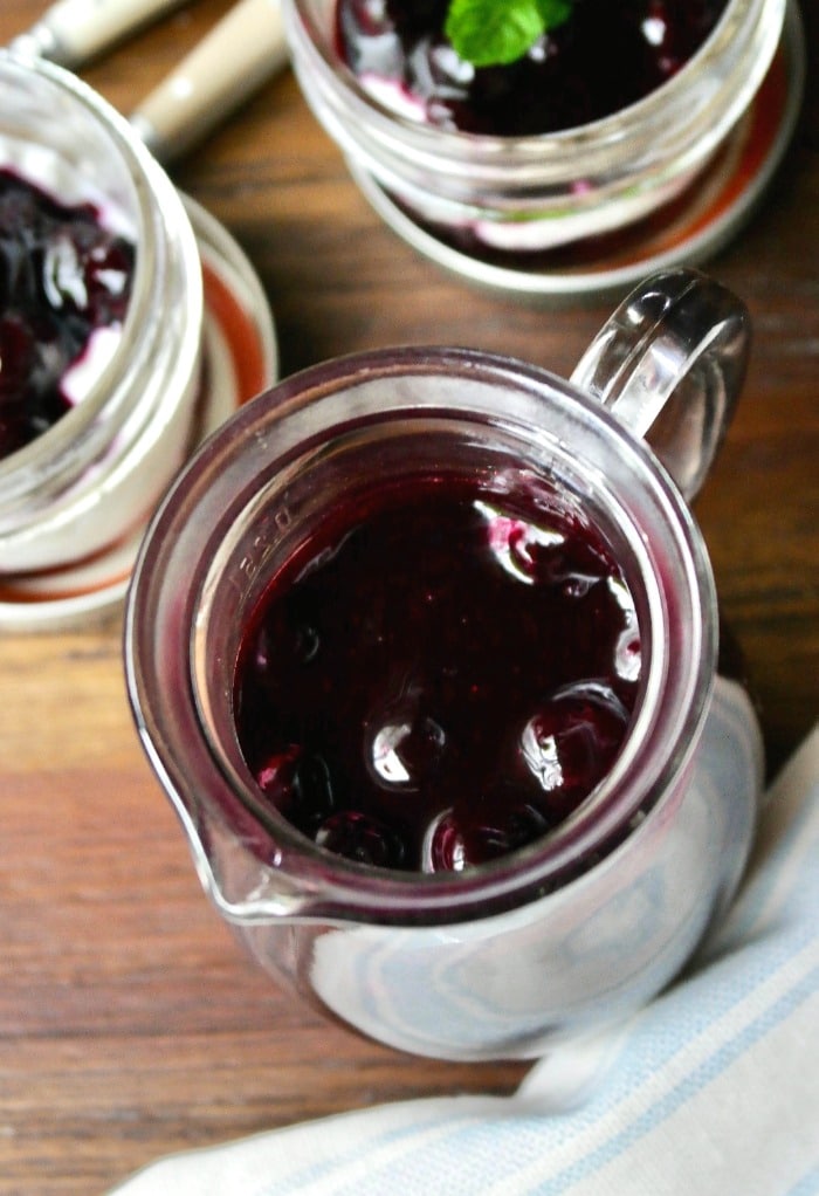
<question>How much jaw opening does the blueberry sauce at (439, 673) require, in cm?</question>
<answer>5.6 cm</answer>
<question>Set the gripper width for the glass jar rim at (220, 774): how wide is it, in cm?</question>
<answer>7.1 cm</answer>
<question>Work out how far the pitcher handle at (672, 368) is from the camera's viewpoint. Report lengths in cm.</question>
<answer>30.1 cm</answer>
